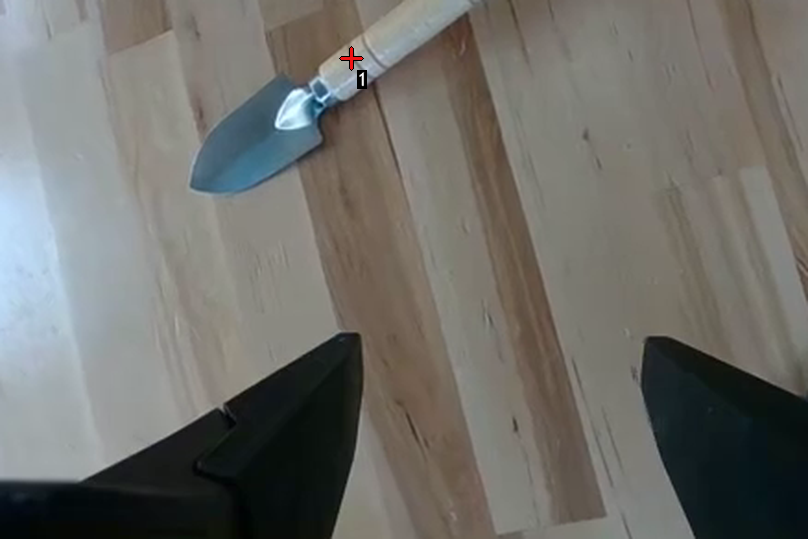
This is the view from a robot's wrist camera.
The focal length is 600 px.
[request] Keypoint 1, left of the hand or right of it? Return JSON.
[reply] {"answer": "left"}
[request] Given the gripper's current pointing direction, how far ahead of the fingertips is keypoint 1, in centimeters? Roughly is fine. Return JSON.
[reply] {"answer_cm": 15}
